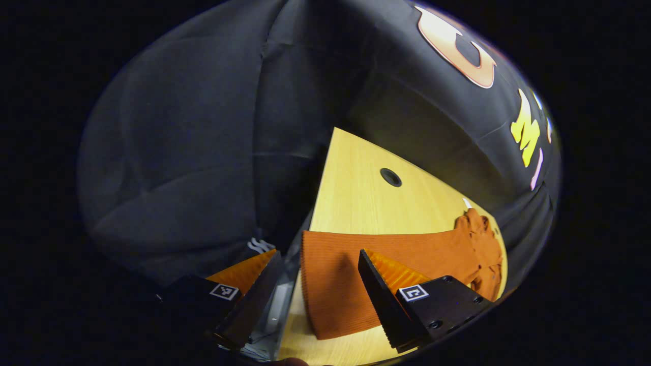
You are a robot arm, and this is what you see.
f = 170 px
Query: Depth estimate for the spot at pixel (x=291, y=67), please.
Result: Approx. 23.3cm.
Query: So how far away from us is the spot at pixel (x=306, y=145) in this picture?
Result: Approx. 40.4cm.
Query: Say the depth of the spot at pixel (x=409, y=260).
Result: Approx. 16.3cm.
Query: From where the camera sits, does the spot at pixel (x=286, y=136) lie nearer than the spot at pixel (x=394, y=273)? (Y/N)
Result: N.
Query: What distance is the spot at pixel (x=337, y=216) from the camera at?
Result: Approx. 17.3cm.
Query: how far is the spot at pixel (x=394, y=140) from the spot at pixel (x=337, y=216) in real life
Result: Approx. 29.6cm.
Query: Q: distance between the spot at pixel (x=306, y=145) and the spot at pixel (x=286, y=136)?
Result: Approx. 6.0cm.
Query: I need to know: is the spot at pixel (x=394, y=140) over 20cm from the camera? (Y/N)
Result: Y.
